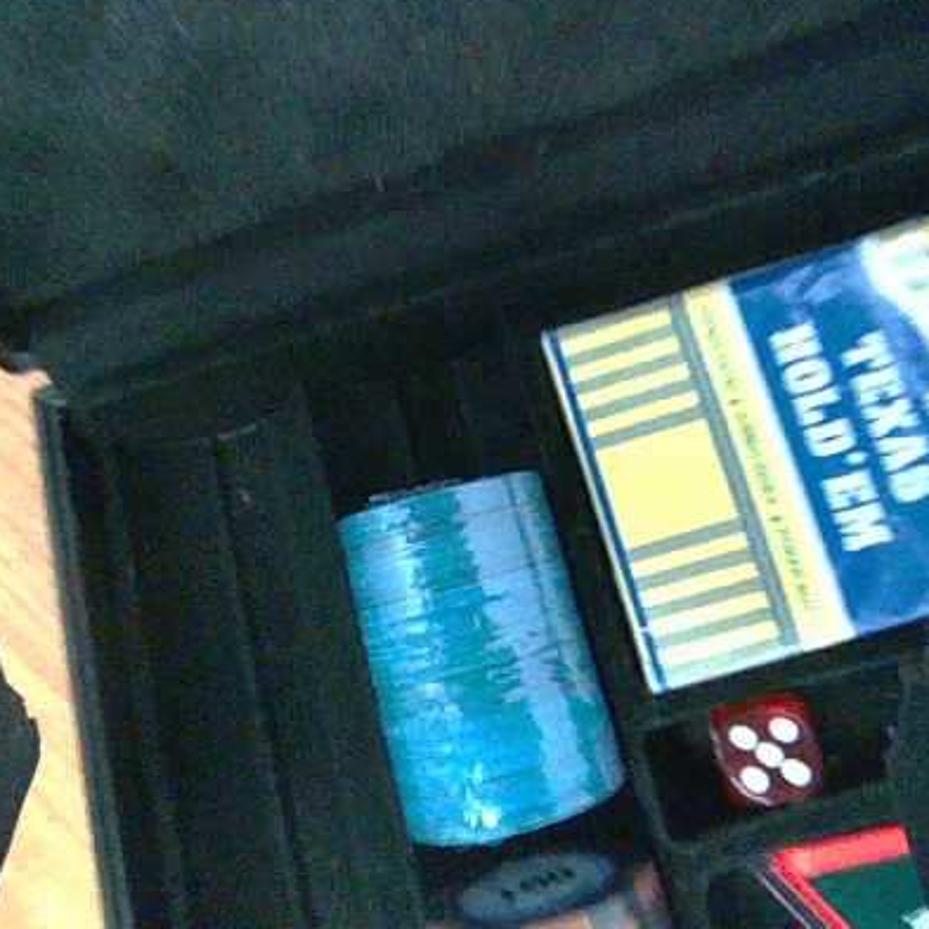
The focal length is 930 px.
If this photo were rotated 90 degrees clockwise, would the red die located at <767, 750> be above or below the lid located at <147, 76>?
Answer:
below
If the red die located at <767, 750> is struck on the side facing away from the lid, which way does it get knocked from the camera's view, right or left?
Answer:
left
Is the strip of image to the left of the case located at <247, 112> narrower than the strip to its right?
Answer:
yes
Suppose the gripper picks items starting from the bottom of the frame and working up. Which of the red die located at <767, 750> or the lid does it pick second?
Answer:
the lid
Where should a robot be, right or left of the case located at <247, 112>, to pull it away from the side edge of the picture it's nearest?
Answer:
right
